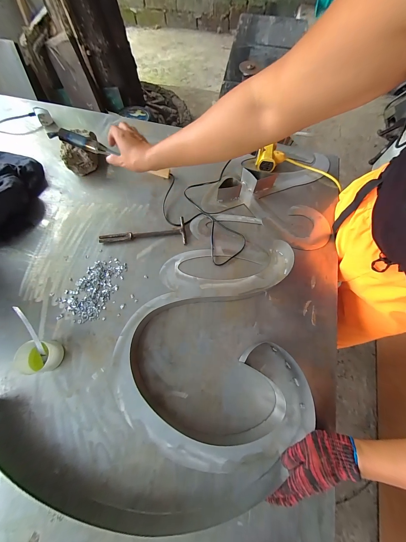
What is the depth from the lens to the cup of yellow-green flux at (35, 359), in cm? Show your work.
Edges: (14, 357), (63, 357)
True size parallel to the image plane ≈ 10.4 cm
Size in pixels = 63 − 14 = 49 px
Focal length ≈ 210 px
Distance = focal length × true size ÷ size in pixels = 210 × 10.4 ÷ 49 = 44.6 cm
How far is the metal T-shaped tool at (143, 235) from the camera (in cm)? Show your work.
Edges: (98, 236), (186, 236)
True size parallel to the image plane ≈ 23.4 cm
Size in pixels = 186 − 98 = 88 px
Distance = focal length × true size ÷ size in pixels = 210 × 23.4 ÷ 88 = 55.8 cm
